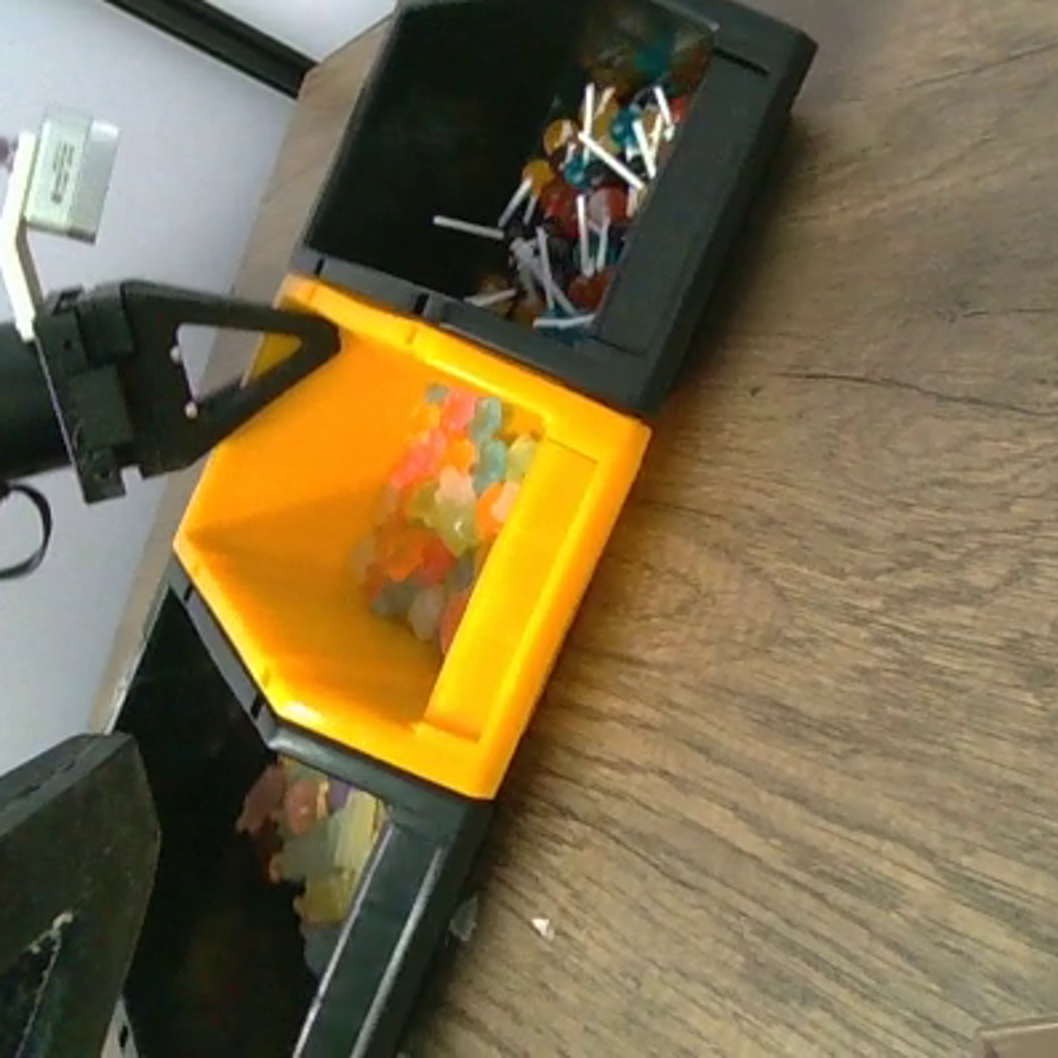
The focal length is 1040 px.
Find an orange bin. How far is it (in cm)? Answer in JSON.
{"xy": [289, 497], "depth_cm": 42.7}
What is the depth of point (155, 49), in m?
0.808
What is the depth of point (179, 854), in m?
0.400
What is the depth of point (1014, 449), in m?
0.237
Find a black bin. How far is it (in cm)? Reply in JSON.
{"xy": [502, 57], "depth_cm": 40.7}
